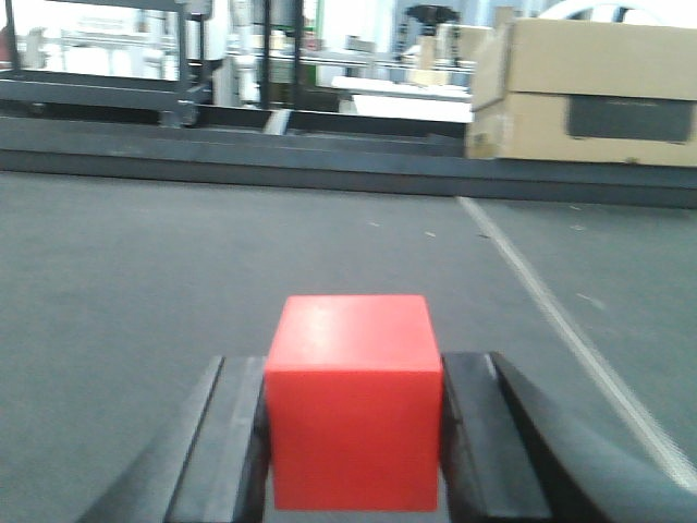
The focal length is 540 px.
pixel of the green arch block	No green arch block visible.
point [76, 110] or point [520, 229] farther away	Point [76, 110].
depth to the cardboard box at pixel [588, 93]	98 cm.
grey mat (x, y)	[131, 283]
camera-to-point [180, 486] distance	8 cm.
